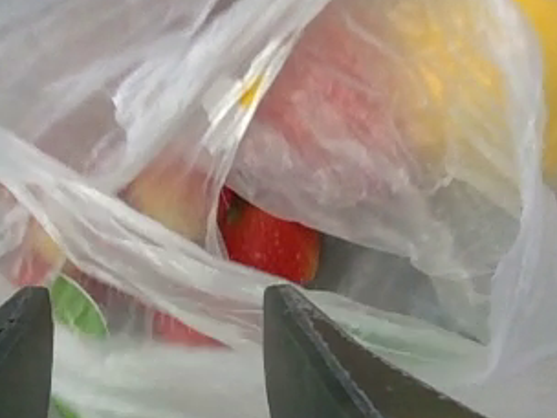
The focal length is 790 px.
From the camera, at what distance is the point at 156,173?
0.228 metres

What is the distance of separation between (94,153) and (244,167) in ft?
0.144

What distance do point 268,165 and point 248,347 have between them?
5.2 cm

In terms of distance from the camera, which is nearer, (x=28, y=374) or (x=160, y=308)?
(x=28, y=374)

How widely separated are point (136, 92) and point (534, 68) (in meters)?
0.102

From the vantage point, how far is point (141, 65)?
0.213m

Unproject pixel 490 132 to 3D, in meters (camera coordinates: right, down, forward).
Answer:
(0.054, -0.020, 0.214)

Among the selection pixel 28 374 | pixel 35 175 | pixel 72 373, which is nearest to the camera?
pixel 28 374

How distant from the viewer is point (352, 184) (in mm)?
230

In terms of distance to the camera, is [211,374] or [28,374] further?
[211,374]

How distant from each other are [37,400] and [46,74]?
112mm

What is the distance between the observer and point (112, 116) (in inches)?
8.63

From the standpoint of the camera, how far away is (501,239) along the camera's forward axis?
0.729ft

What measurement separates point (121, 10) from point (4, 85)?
0.131 ft

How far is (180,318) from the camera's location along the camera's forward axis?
0.214 m

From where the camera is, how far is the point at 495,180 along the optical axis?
217 millimetres

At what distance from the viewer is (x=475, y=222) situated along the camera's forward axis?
22.4cm

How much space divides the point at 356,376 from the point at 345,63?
0.140 m

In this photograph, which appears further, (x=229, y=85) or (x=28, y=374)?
(x=229, y=85)

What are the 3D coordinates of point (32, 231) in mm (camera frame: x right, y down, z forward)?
(-71, 7, 221)

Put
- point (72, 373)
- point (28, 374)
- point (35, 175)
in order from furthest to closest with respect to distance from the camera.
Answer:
point (72, 373)
point (35, 175)
point (28, 374)

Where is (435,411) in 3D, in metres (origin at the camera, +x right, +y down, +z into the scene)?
(0.017, 0.022, 0.090)

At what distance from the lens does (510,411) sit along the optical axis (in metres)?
0.239
